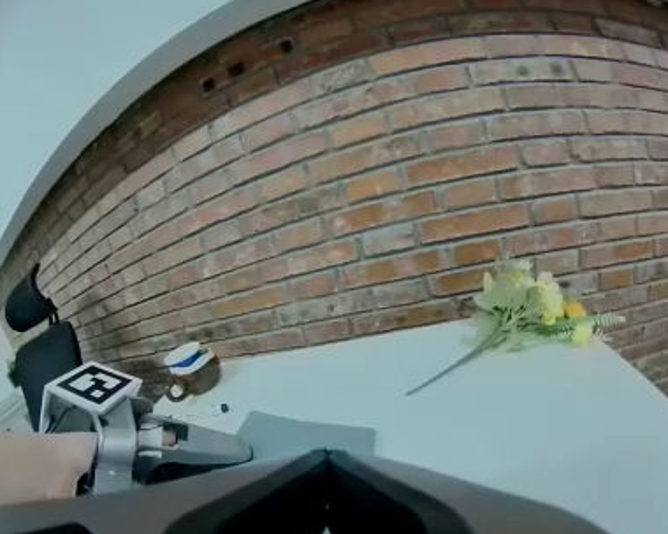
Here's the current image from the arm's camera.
(1) How far off is the notebook at 294,440 from whoever took this picture?
Solution: about 10.9 inches
(2) depth of pixel 399,264
Solution: about 22.3 inches
(3) what's the real distance the notebook at 294,440 to pixel 289,318
Solution: about 15.1 inches
(4) Which one's nearer, pixel 357,418 or pixel 206,462?
Solution: pixel 206,462
